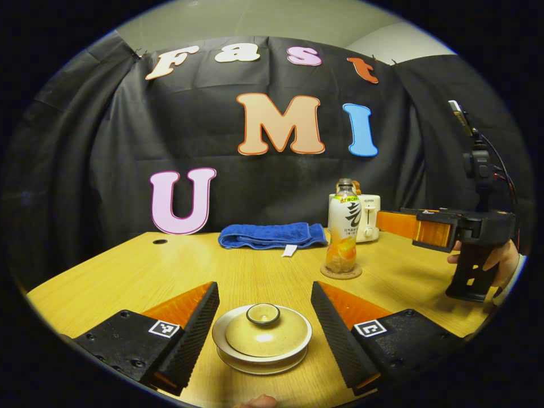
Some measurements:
**State how much farther from the camera the table at (141, 277) is than the spot at (365, 319). Answer in centimetres.**
18.4 cm

**Which has more distance from the camera: the spot at (327, 178) or the spot at (360, 309)?**
The spot at (327, 178)

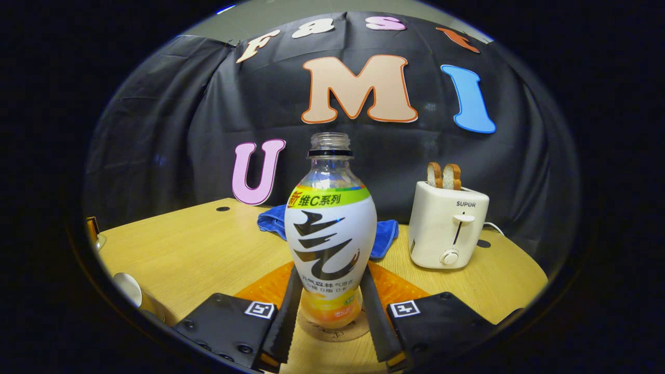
**State how much farther from the camera the spot at (431, 196) is than the spot at (465, 206). Answer in centimetres.**
4.4 cm

**Which has more distance from the camera: the spot at (225, 185) or the spot at (314, 309)?**
The spot at (225, 185)

